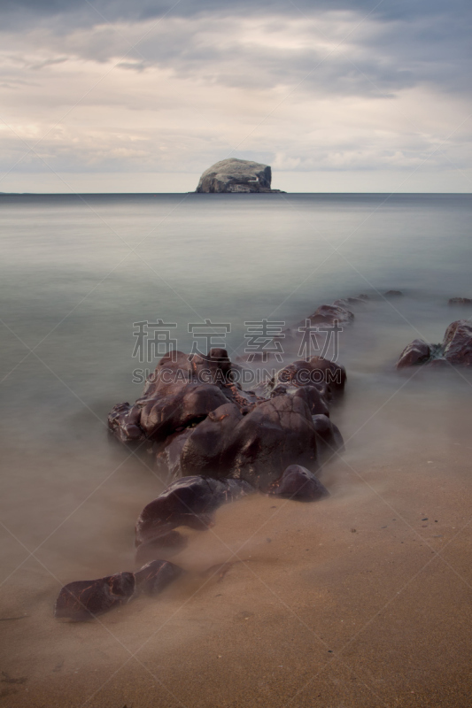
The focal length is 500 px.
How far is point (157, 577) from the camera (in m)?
3.545
